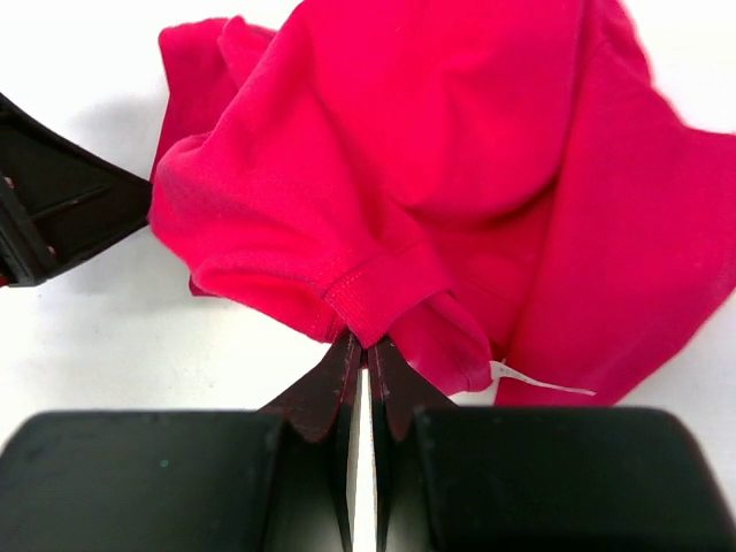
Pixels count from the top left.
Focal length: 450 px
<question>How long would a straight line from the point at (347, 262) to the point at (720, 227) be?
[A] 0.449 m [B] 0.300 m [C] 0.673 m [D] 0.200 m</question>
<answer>D</answer>
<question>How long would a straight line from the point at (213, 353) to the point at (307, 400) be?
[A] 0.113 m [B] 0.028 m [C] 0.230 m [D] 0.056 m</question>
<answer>C</answer>
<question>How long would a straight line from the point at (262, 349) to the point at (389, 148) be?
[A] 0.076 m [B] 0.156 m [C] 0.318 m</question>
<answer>B</answer>
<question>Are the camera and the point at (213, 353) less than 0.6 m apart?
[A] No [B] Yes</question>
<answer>B</answer>
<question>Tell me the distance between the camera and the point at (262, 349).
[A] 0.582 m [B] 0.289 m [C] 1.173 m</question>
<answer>B</answer>
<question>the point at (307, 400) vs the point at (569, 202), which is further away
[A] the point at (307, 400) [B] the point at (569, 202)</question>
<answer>B</answer>
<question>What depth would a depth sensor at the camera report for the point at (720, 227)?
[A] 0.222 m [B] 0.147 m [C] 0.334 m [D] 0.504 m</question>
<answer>A</answer>
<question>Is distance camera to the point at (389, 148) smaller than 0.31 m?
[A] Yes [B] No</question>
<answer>A</answer>
